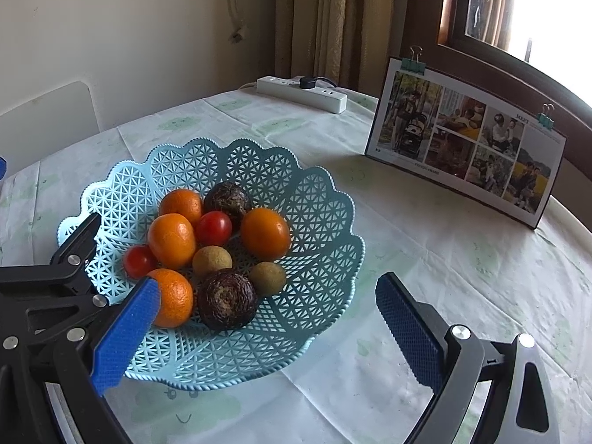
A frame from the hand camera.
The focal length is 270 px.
1. If you scatter-plot the objects' pixel coordinates on matplotlib's default y-up axes without inverting them, which of the dark wrinkled fruit seen at <227, 301> or the orange seen at <264, 234> is plotted higher? Format: JSON
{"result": "the dark wrinkled fruit"}
2. Ranked by vertical place in the image, with rank 1 nearest the top edge, which of the dark wrinkled fruit seen at <227, 301> or the orange seen at <264, 234> has the lower-numbered rank? Format: JSON
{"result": "the orange"}
3. In normalised coordinates running from -1 at the left edge to +1 at the right edge, is the turquoise lattice basket seen at <191, 358>'s horizontal coordinate positive or negative? Format: JSON
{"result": "negative"}
